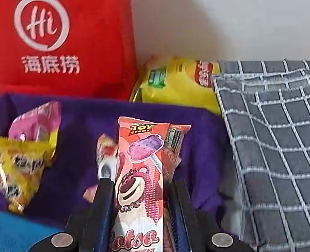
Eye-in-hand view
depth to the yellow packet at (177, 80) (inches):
16.3
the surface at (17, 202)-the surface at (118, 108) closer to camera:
surface at (17, 202)
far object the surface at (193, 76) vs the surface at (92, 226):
surface at (193, 76)
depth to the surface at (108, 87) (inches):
15.3
